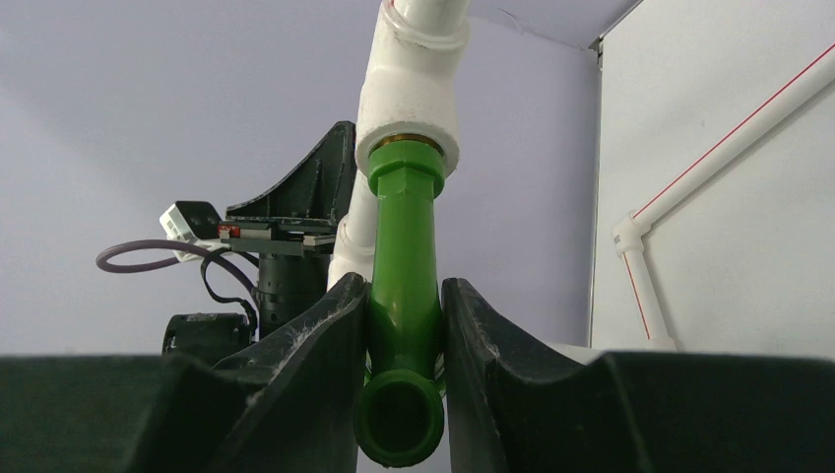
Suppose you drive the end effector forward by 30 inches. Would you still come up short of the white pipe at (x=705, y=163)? no
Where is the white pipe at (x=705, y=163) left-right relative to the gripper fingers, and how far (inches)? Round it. right: 12 inches
